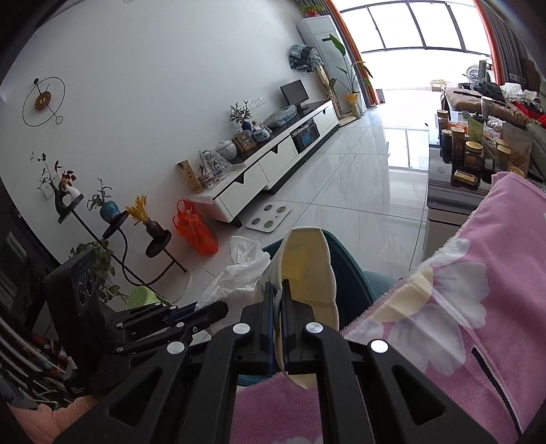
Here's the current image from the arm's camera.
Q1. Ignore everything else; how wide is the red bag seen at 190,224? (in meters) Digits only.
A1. 0.185

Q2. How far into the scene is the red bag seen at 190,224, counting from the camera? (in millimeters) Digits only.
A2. 1310

